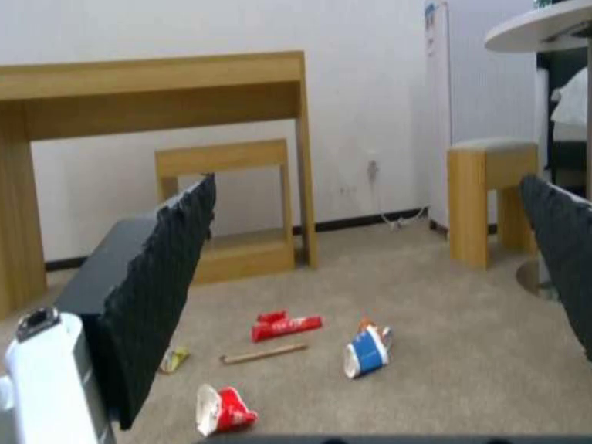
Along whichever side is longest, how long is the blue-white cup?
0.12m.
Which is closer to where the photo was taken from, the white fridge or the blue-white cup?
The blue-white cup.
